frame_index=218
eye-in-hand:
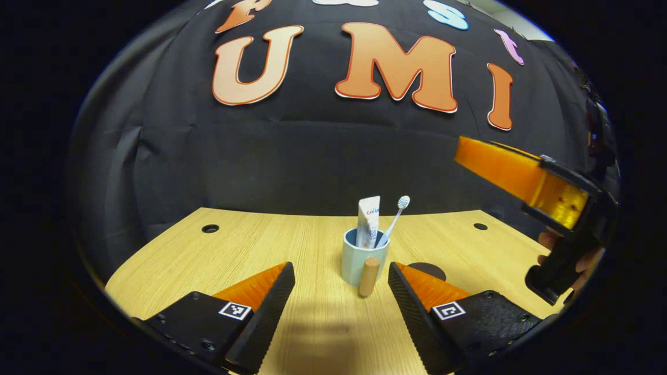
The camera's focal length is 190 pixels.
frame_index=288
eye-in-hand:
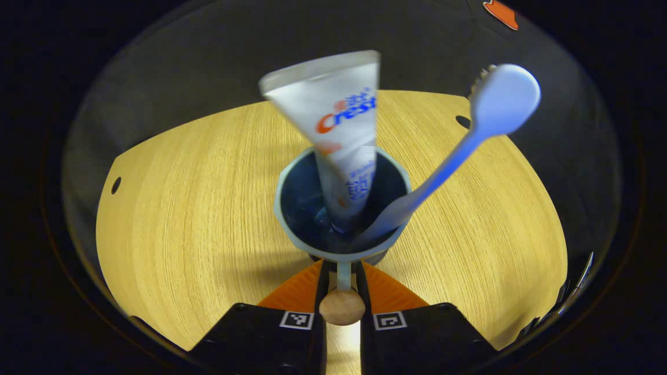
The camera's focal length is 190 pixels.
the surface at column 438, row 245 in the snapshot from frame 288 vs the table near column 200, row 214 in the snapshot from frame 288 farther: the table near column 200, row 214 in the snapshot from frame 288
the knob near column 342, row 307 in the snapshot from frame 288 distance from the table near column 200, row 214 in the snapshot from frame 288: 27 centimetres
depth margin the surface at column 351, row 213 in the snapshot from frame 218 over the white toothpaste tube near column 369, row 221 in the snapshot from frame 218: 32 centimetres
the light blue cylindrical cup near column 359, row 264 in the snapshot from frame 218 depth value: 28 centimetres
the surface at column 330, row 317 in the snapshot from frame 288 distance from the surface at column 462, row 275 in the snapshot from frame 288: 21 centimetres
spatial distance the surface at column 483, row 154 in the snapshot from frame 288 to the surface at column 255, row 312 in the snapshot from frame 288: 41 centimetres
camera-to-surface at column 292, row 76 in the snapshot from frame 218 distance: 43 centimetres
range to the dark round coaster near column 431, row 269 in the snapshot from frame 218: 32 centimetres
